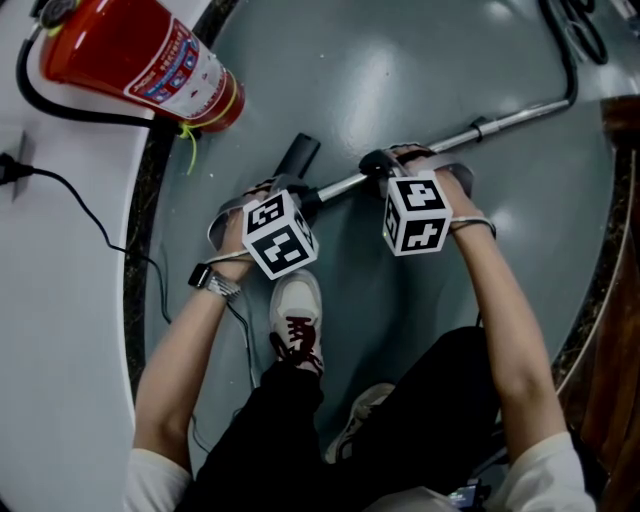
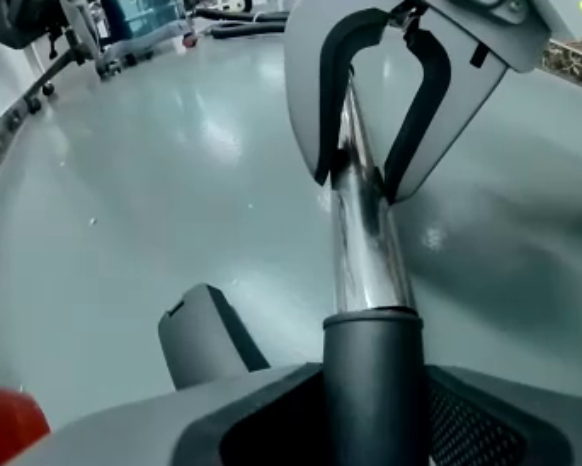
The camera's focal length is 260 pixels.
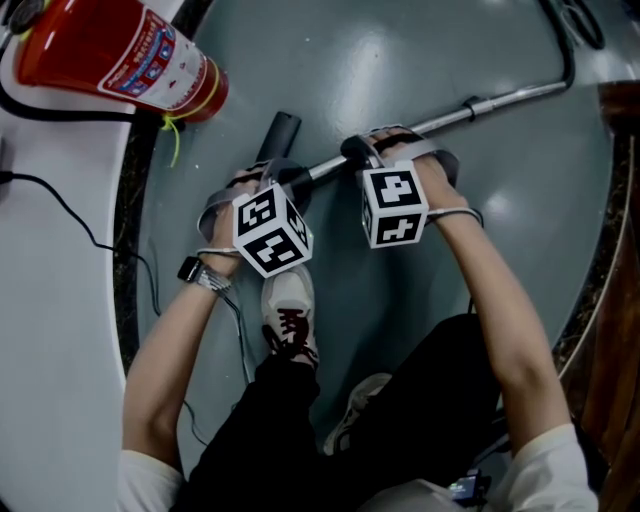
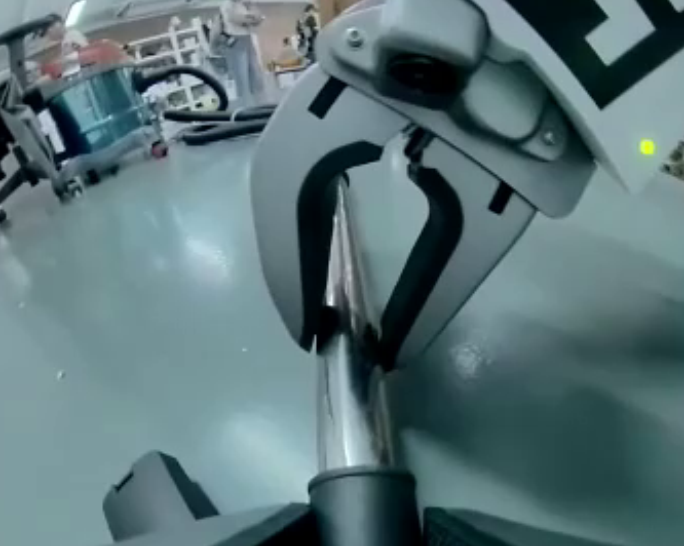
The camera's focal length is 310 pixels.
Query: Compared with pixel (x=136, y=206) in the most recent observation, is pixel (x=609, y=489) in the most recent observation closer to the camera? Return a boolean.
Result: true
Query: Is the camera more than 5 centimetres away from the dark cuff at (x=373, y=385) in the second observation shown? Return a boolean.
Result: true
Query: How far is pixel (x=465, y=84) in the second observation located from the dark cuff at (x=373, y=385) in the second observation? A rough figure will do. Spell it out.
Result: fourteen centimetres
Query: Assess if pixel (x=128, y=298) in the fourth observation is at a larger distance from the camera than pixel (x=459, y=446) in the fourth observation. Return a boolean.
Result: true
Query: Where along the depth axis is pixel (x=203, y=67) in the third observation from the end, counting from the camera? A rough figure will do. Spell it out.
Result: sixty-three centimetres
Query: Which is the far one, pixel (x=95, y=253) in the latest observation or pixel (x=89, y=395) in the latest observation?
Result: pixel (x=95, y=253) in the latest observation
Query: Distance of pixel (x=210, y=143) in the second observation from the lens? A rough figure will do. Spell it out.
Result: thirty-three centimetres
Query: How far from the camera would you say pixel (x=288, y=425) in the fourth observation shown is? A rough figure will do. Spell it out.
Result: seventeen centimetres
